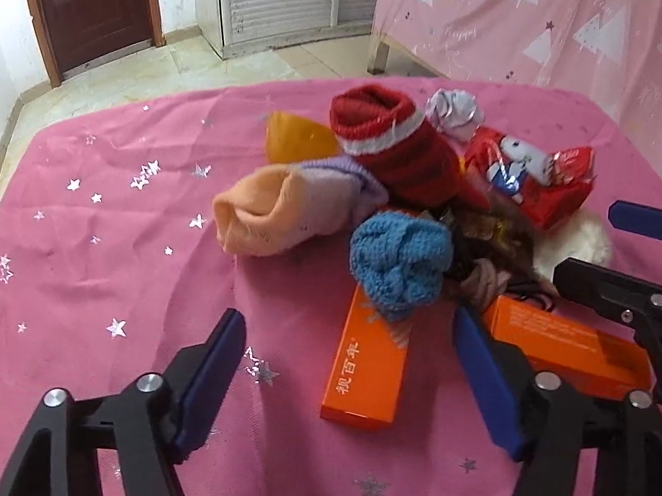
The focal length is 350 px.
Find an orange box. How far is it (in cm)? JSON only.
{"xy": [366, 379], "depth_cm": 10.5}
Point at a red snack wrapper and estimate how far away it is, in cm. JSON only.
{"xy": [549, 186], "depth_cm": 14.4}
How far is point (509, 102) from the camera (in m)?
0.281
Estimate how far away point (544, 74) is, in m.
1.052
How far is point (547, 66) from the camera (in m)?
1.031
